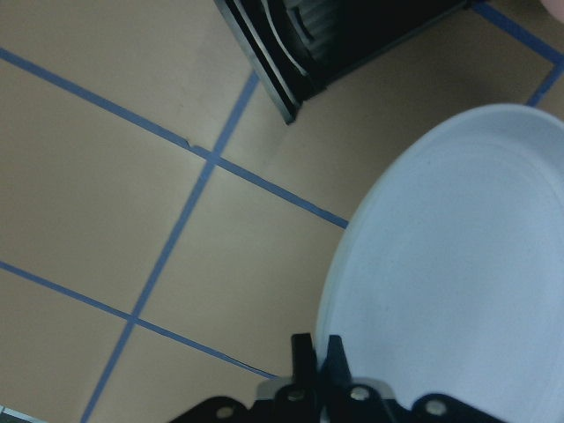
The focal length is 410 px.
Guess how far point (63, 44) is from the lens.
37.1 centimeters, roughly.

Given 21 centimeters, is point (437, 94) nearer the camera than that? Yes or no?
no

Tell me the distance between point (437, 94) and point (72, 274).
I get 44.0 centimeters.

